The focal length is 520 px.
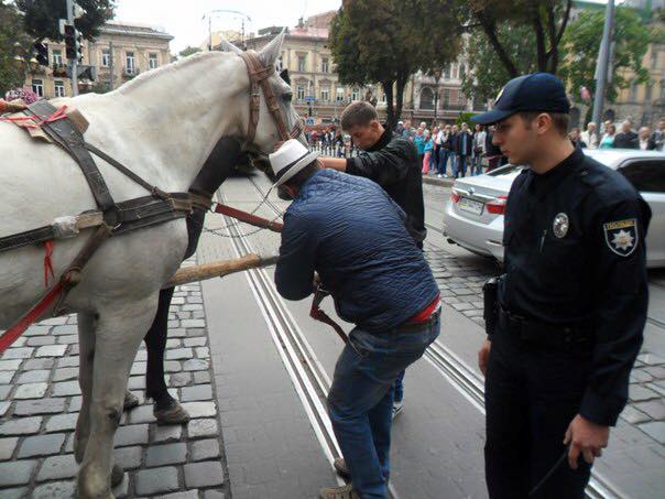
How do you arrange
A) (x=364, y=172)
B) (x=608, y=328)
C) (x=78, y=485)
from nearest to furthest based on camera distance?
(x=608, y=328)
(x=78, y=485)
(x=364, y=172)

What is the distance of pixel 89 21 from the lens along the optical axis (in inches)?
1302

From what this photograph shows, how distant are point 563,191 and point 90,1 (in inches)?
1502

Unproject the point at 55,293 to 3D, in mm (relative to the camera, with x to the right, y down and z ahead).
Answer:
(-1270, 202, 2408)

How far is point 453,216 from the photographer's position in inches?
325

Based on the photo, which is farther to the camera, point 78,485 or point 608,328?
point 78,485

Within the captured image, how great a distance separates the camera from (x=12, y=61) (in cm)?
2752

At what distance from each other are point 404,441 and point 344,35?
103ft

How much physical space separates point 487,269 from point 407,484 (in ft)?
17.8

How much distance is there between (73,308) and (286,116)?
168cm

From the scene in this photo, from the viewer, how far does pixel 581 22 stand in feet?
157

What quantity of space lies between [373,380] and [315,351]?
234 centimetres

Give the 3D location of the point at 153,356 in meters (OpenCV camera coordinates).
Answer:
(-1.26, 0.75, 3.71)

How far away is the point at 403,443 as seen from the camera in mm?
3631

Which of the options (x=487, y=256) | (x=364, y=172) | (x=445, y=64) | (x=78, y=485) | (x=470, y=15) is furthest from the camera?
(x=445, y=64)

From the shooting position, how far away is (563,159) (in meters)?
2.09

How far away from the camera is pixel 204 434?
11.8 ft

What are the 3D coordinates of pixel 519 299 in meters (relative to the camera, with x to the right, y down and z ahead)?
(0.79, 0.21, 2.21)

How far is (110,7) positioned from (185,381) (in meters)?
37.2

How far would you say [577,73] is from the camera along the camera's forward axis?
50.3 metres

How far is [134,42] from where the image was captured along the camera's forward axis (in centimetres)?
7469

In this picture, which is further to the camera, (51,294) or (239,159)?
(239,159)

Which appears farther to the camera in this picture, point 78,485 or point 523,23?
point 523,23
